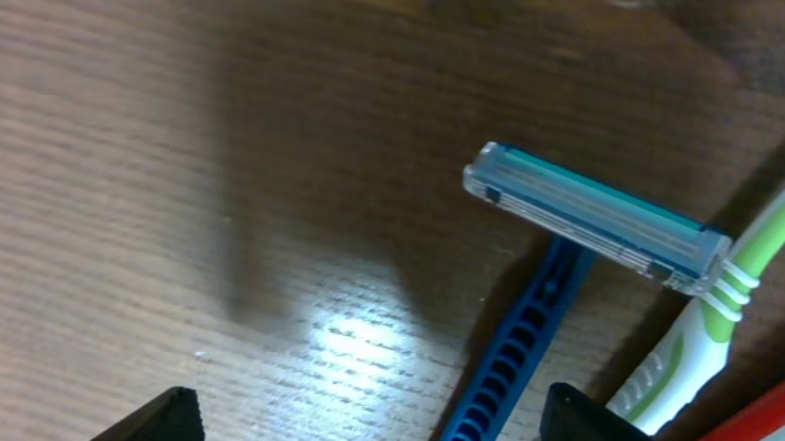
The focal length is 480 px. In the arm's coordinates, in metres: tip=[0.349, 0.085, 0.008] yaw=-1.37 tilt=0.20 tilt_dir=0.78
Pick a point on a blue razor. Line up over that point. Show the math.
Blue razor: at (626, 228)
Spot straight below the gripper: (365, 357)
Gap right in the picture ≈ 0.046 m
Gap up in the picture ≈ 0.039 m
Picture right, in the arm's axes = (cos(yaw), sin(yaw)) = (cos(-1.37), sin(-1.37)) = (0.199, -0.980)
Picture up, in the arm's axes = (-sin(yaw), cos(yaw)) = (0.980, 0.199)
Move = gap right * picture right + gap up * picture up = 0.046 * (0.199, -0.980) + 0.039 * (0.980, 0.199) = (0.047, -0.037) m
New position = tip + move = (0.349, 0.085) + (0.047, -0.037) = (0.396, 0.048) m
Distance to move = sqrt(0.047^2 + (-0.037)^2) = 0.060 m
Lined up before the move (within 0.02 m)? 0.060 >= 0.02, so no
